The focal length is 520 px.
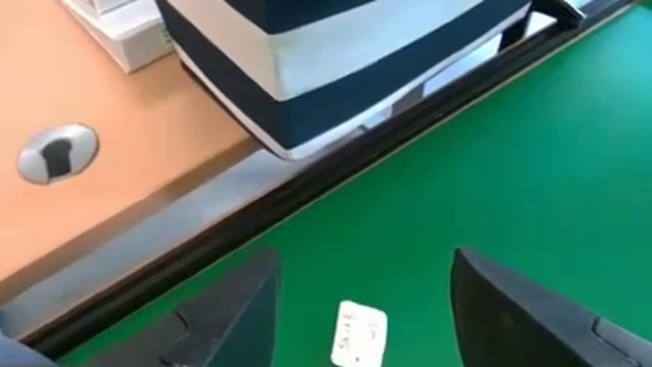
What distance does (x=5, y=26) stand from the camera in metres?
0.645

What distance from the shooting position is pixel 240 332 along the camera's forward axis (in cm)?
7.4

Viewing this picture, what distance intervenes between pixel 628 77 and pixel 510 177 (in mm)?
206

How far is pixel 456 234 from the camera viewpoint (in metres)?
0.440

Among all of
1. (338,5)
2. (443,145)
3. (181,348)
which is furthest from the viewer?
(443,145)

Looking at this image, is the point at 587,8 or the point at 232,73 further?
the point at 587,8

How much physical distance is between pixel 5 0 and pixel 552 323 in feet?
2.695

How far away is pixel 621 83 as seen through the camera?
554mm

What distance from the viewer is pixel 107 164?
0.484 metres

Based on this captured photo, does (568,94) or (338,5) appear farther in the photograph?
(568,94)

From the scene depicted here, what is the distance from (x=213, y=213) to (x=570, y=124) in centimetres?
35.9

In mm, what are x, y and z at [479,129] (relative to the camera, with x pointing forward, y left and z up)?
(519, -153, 54)

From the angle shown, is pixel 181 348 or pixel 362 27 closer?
pixel 181 348

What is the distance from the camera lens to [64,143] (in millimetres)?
503

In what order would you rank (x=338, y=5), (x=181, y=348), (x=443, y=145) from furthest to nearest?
(x=443, y=145) → (x=338, y=5) → (x=181, y=348)

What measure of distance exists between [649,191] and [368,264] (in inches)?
10.23

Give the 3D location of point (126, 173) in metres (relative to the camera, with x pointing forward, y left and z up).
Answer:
(0.474, 0.188, 0.009)

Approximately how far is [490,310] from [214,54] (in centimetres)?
40.8

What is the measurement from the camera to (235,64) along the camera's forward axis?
41.7 centimetres

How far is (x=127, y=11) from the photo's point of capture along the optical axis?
592mm

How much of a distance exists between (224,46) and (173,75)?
17.7cm

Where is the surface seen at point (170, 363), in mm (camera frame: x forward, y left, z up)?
(60, 19, -21)

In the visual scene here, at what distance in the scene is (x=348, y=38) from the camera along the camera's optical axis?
0.376m
